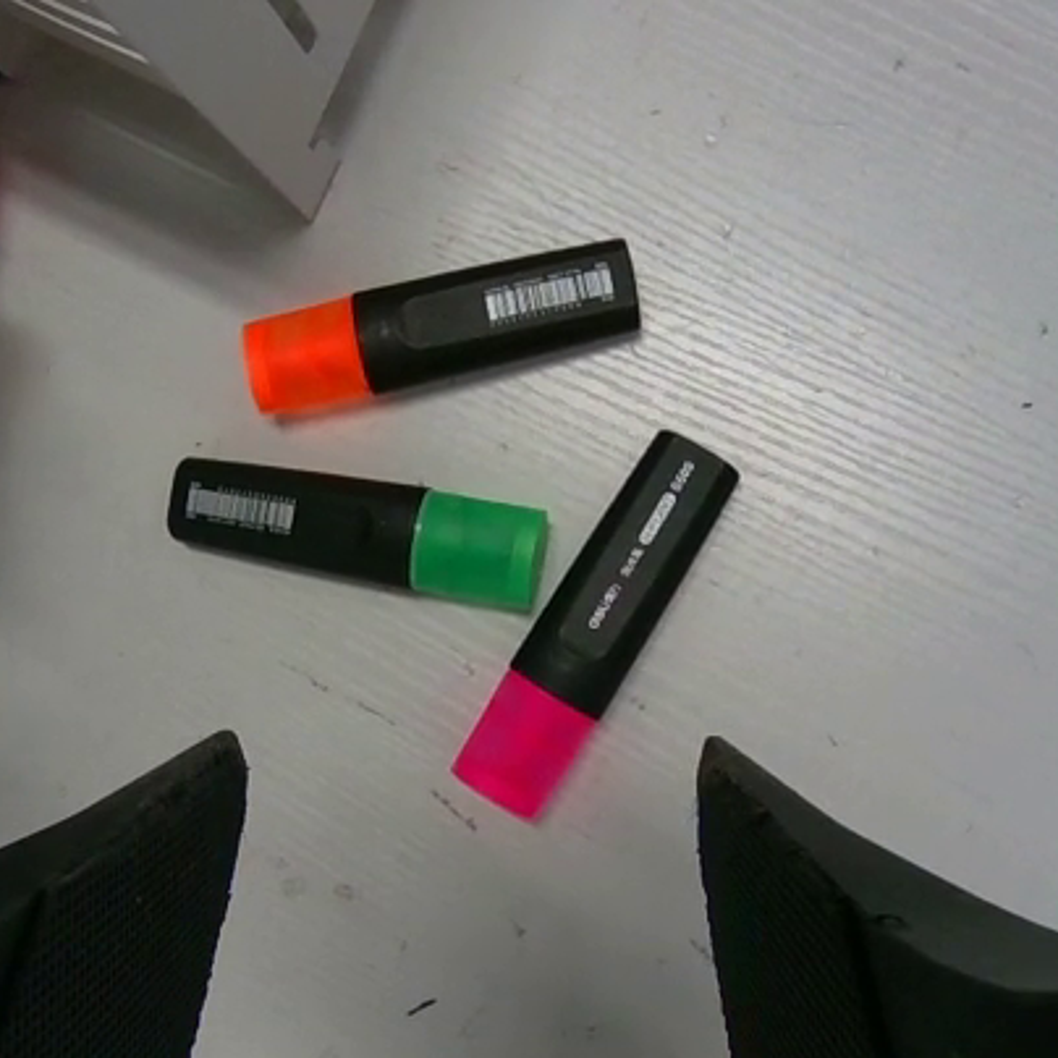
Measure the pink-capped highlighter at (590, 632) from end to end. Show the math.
Actual size: about 10.5 cm
Opposite edges: (490, 800), (702, 447)
Size in the image = sqrt((702 - 490)^2 + (800 - 447)^2) = 412 px
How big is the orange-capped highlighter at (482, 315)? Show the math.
Actual size: about 10.4 cm
Opposite edges: (250, 374), (634, 278)
Size in the image = sqrt((634 - 250)^2 + (374 - 278)^2) = 396 px
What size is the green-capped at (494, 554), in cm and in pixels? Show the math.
Actual size: about 3.3 cm
Opposite edges: (416, 540), (539, 562)
Size in the image = sqrt((539 - 416)^2 + (562 - 540)^2) = 125 px
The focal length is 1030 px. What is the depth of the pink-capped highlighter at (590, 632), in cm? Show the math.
Distance from the camera = focal length * actual size / size in the image = 1030 * 10.5 / 412 = 26.2 cm
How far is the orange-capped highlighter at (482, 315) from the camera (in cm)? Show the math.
Distance from the camera = focal length * actual size / size in the image = 1030 * 10.4 / 396 = 27.1 cm
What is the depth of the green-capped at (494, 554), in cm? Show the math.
Distance from the camera = focal length * actual size / size in the image = 1030 * 3.3 / 125 = 27.2 cm
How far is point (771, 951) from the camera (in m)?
0.106
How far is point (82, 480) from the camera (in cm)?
30.0
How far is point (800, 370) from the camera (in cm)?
26.3
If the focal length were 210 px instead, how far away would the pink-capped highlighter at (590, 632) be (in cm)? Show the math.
Distance from the camera = focal length * actual size / size in the image = 210 * 10.5 / 412 = 5.4 cm
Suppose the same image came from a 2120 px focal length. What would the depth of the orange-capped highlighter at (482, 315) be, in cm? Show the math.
Distance from the camera = focal length * actual size / size in the image = 2120 * 10.4 / 396 = 55.7 cm
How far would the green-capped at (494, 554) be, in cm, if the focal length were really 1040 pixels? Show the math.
Distance from the camera = focal length * actual size / size in the image = 1040 * 3.3 / 125 = 27.5 cm
